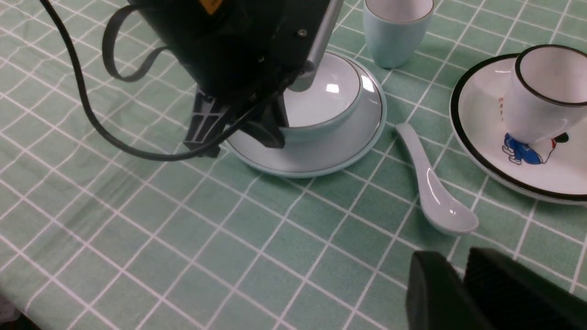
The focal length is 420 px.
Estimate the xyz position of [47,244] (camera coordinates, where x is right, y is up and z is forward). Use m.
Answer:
(-0.238, -0.068, 0.391)

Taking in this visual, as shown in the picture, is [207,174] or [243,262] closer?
[243,262]

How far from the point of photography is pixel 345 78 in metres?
0.42

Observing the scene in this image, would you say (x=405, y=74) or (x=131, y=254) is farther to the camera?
(x=405, y=74)

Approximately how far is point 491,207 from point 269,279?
0.22 metres

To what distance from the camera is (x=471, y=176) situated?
1.347 ft

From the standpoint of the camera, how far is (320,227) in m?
0.39

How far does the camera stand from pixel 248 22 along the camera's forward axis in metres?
0.27

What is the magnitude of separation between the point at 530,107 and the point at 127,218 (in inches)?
15.18

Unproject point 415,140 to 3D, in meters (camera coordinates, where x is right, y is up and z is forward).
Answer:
(0.116, 0.033, 0.424)

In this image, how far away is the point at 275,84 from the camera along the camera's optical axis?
0.29m

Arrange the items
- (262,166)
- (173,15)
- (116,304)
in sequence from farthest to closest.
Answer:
(262,166), (116,304), (173,15)

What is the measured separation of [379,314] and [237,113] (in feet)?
0.65

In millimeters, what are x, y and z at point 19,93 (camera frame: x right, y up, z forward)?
(-342, 96, 506)

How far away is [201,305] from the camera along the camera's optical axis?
1.157 feet

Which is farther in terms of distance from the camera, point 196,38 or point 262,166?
point 262,166

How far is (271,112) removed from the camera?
0.36 m

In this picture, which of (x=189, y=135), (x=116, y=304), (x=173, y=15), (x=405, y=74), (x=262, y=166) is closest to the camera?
(x=173, y=15)

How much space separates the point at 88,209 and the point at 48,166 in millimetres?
78

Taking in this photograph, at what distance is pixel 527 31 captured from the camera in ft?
1.71

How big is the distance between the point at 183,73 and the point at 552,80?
0.40 metres

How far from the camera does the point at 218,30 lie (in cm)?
27.2

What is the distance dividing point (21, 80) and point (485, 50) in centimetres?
57.1
